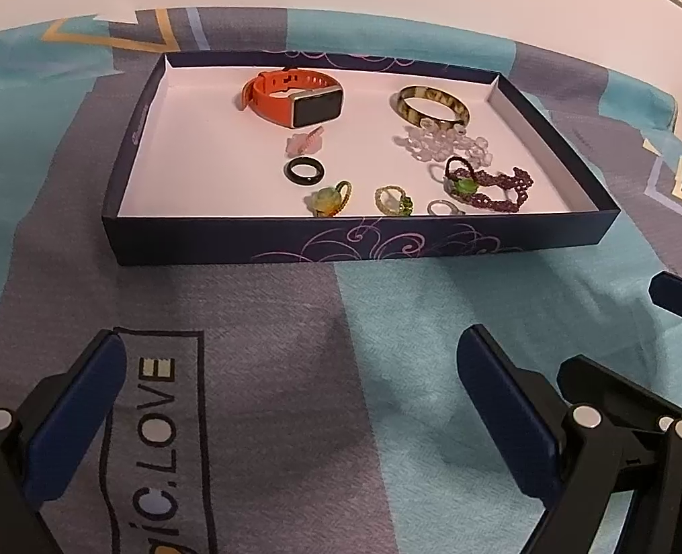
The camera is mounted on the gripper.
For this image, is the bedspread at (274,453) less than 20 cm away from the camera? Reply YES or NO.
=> YES
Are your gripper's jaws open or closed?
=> Open
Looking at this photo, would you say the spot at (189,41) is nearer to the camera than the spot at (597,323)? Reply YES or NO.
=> NO
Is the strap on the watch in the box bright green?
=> No, the watch's strap is orange-red.
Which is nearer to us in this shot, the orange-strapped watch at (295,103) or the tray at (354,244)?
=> the tray
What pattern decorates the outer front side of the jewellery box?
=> Pink-purple curly swirls
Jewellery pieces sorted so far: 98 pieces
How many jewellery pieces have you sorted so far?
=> I have sorted 98 pieces so far.
